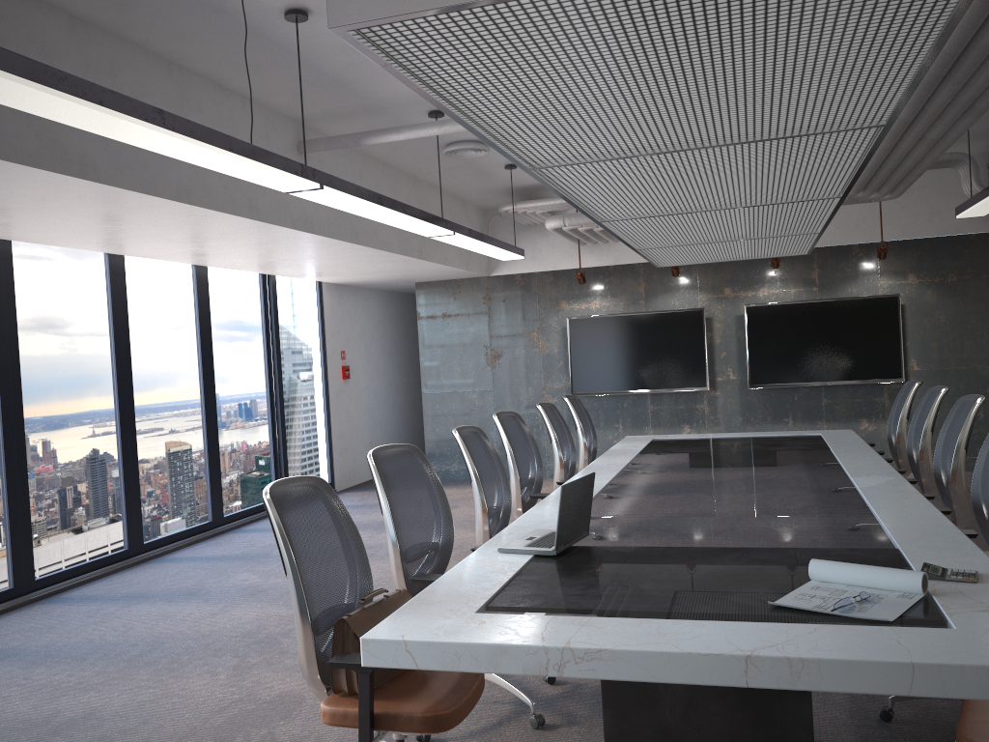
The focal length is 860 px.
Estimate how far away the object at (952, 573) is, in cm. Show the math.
Edges: (920, 569), (977, 579)
Physical span ~ 19.0 cm
Span in the image = sqrt((977 - 920)**2 + (579 - 569)**2) = 58 px
Distance = focal length * physical span / span in the image = 860 * 19.0 / 58 = 281.7 cm
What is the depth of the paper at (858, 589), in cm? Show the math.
Edges: (771, 603), (927, 579)
Physical span ~ 48.4 cm
Span in the image = sqrt((927 - 771)**2 + (603 - 579)**2) = 158 px
Distance = focal length * physical span / span in the image = 860 * 48.4 / 158 = 263.4 cm
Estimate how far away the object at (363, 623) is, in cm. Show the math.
Edges: (406, 590), (333, 692)
Physical span ~ 43.4 cm
Span in the image = sqrt((406 - 333)**2 + (692 - 590)**2) = 125 px
Distance = focal length * physical span / span in the image = 860 * 43.4 / 125 = 298.6 cm
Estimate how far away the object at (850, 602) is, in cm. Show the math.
Edges: (831, 610), (871, 597)
Physical span ~ 12.5 cm
Span in the image = sqrt((871 - 831)**2 + (610 - 597)**2) = 42 px
Distance = focal length * physical span / span in the image = 860 * 12.5 / 42 = 256.0 cm
